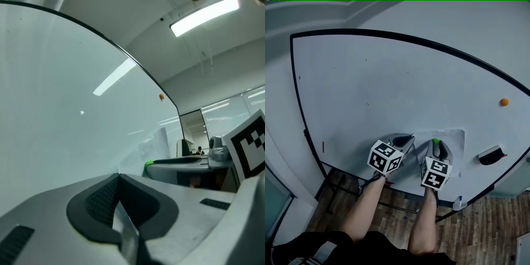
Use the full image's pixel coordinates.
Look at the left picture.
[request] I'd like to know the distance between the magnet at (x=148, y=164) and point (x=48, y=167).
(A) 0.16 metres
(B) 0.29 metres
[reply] (A)
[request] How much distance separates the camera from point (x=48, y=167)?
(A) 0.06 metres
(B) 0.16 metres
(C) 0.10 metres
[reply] (A)
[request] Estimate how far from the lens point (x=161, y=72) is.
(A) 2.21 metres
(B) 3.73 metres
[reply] (A)
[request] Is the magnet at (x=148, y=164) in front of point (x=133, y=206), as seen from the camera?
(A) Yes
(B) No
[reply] (B)
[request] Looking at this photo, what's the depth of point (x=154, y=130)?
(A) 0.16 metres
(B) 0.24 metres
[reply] (B)
